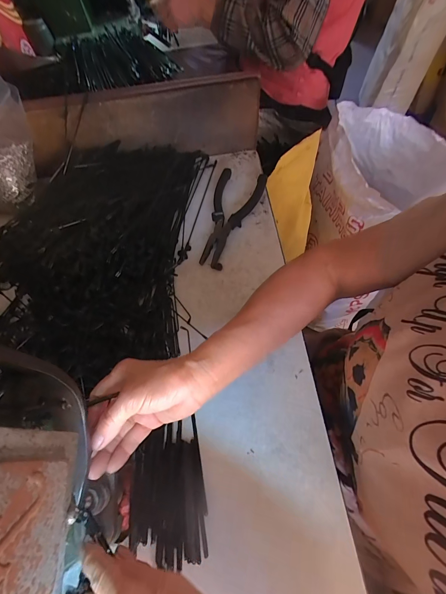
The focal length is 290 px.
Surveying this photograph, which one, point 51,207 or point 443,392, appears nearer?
point 443,392

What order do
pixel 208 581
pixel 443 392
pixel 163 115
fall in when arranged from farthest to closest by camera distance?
pixel 163 115 → pixel 208 581 → pixel 443 392

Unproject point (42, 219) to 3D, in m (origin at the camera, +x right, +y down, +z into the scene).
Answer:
(-0.240, -0.103, 0.388)

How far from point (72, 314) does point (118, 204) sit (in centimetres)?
16.0

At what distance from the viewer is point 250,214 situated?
1.470 ft

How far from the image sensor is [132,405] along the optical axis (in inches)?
9.86

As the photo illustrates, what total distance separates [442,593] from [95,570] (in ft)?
0.755

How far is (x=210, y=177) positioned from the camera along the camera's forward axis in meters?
0.495

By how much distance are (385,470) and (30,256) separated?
44.5 cm

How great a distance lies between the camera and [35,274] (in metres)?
0.389

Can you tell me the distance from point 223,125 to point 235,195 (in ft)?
0.383

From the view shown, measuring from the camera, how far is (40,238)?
0.373 meters

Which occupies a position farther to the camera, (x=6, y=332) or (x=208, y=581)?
(x=6, y=332)

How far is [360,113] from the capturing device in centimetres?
76.9

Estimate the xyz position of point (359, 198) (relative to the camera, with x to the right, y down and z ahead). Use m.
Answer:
(0.309, -0.222, 0.661)

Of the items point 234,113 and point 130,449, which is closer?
point 130,449

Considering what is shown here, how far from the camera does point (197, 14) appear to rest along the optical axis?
0.628 m

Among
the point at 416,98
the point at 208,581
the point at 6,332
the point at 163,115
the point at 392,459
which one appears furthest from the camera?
the point at 416,98

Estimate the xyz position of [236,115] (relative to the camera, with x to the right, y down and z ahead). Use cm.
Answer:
(2.1, -29.0, 46.6)

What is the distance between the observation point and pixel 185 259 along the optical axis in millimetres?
426

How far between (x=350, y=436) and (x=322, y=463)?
3.9 centimetres

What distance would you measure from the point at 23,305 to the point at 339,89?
1106mm

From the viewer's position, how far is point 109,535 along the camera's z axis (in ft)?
0.833
